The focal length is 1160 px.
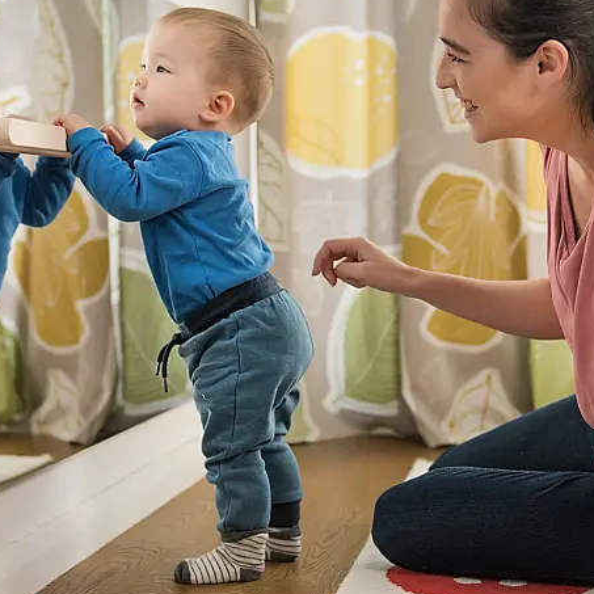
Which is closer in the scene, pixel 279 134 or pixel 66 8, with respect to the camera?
pixel 66 8

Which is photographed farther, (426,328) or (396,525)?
(426,328)

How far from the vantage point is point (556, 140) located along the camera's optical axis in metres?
1.46

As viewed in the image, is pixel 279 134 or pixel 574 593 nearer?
pixel 574 593

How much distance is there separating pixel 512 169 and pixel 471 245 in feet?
0.63

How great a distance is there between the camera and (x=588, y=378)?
148 centimetres

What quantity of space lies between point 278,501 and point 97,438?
33cm

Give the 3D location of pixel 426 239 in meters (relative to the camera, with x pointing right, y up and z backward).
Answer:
(0.30, 0.13, -2.64)

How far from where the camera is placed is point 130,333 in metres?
2.07

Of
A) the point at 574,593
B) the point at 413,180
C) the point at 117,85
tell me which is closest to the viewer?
the point at 574,593

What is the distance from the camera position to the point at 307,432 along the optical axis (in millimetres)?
2701

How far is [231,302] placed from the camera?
166cm

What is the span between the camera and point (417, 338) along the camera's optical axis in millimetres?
2654

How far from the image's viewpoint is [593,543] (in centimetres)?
151

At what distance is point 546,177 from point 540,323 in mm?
250

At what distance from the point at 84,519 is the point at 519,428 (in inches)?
27.4

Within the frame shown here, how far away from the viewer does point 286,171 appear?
8.80ft

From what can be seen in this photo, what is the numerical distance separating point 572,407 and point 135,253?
2.64 ft

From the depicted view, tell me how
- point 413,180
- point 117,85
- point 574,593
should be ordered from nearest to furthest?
point 574,593 → point 117,85 → point 413,180

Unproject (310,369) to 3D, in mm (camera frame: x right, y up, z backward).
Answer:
(31, -169, -2715)

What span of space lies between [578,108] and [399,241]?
1283 mm

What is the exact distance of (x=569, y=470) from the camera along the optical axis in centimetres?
174

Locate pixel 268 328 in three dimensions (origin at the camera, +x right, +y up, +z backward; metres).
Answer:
(-0.04, -0.05, -1.66)
